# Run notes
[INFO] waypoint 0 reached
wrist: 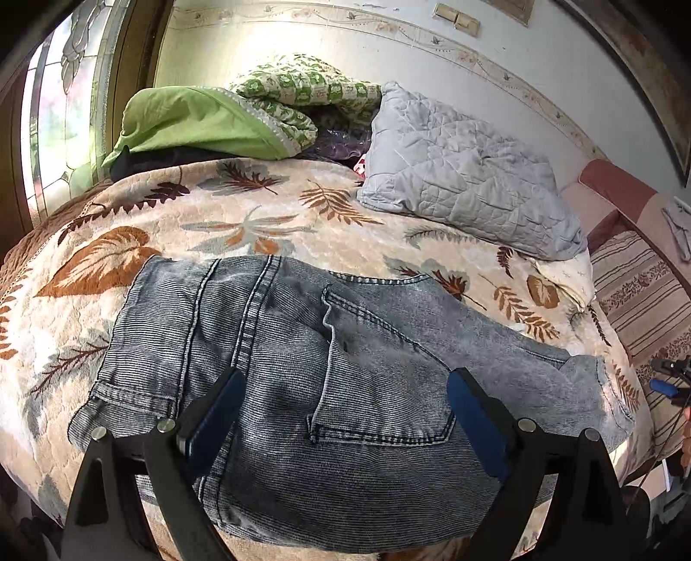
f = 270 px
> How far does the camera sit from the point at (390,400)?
Depth: 6.0 in.
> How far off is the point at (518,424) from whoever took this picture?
Estimated at 2.6 in.
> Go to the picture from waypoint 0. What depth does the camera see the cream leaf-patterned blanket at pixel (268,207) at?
I'd estimate 14.9 in.
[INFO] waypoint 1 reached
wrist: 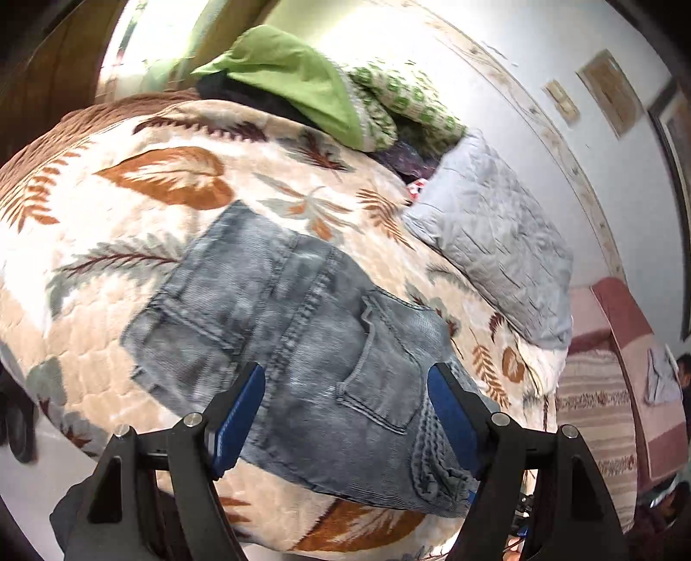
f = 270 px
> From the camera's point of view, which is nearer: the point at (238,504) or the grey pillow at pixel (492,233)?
The point at (238,504) is nearer.
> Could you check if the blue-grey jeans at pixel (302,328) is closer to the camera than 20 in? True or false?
true
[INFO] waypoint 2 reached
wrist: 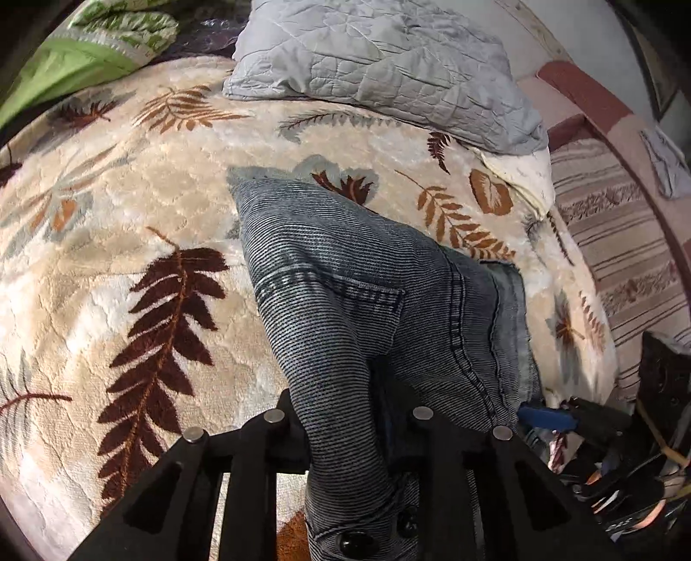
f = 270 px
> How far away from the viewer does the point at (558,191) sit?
Estimated at 20.4 in.
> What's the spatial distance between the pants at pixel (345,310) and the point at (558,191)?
About 31.1 in, straight-line.
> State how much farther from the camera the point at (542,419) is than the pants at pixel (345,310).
Around 1.7 in, I think.
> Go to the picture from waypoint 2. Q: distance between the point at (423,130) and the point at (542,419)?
About 17.4 in.
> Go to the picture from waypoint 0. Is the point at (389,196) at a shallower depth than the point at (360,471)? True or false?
false
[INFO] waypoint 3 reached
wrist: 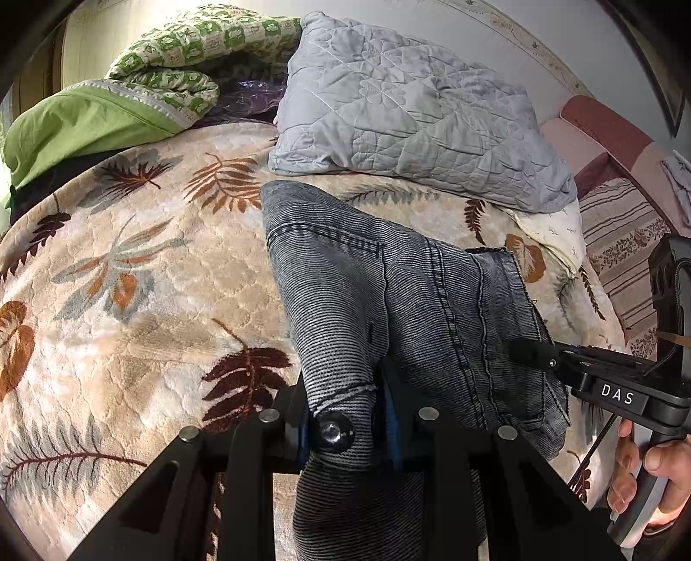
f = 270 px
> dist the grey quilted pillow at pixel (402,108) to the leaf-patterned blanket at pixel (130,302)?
About 16.7 in apart.
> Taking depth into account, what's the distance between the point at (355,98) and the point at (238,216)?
9.7 in or so.
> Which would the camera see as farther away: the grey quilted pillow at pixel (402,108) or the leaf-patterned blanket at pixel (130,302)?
The grey quilted pillow is more distant.
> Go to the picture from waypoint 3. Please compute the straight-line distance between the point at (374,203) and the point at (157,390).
About 13.0 in.
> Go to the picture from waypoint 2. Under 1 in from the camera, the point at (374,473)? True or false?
false
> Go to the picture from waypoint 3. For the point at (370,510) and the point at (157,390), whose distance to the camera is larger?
I think the point at (157,390).
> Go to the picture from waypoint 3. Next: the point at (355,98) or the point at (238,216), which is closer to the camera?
Going with the point at (238,216).
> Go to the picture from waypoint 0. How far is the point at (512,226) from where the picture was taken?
The depth is 19.7 in.
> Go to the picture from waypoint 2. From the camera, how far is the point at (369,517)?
Its depth is about 2.8 in.
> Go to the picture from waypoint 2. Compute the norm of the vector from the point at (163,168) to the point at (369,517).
They're about 10.5 in apart.
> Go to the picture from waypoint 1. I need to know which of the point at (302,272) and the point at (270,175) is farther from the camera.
The point at (270,175), it's more distant.
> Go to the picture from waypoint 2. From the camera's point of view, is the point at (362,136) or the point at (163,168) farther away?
The point at (362,136) sits farther back.
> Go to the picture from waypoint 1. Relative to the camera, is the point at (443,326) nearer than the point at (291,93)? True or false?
true
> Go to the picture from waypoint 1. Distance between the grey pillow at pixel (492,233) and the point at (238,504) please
Around 25.5 in, point to point.
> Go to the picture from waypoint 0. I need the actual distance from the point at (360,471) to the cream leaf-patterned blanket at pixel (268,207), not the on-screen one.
Approximately 14.5 in.
